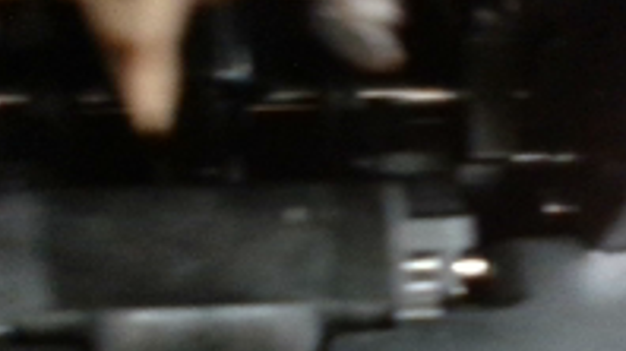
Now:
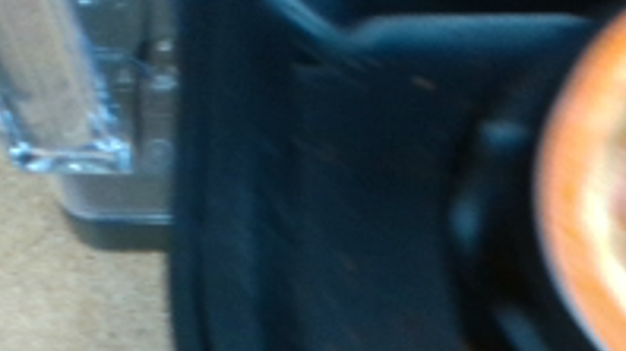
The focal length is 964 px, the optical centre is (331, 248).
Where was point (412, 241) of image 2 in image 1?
out of view
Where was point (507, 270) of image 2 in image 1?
out of view
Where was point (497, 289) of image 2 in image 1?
out of view
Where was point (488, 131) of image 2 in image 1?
out of view
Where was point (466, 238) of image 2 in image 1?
out of view
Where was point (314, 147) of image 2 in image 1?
out of view
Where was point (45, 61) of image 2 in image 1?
out of view
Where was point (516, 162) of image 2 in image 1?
out of view
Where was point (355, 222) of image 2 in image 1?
out of view
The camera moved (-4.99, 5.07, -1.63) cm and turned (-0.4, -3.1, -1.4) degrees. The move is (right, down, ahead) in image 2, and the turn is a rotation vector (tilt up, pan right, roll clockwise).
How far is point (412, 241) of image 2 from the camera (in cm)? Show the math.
Same point in image 1: out of view, so can't triangulate
Estimated depth ≈ 10.6 cm
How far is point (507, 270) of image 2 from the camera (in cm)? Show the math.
Same point in image 1: out of view, so can't triangulate
Estimated depth ≈ 9.8 cm
